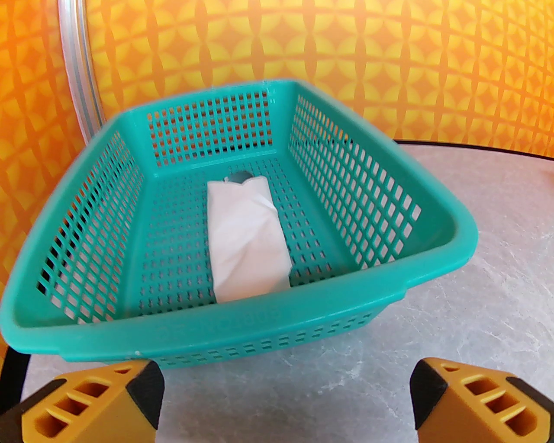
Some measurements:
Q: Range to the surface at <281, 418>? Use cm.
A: That's 15.3 centimetres.
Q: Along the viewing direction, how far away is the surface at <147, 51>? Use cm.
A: I'd say 33.5 centimetres.
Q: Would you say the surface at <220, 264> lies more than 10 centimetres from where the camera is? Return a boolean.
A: True
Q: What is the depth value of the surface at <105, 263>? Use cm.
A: Close to 22.2 centimetres.
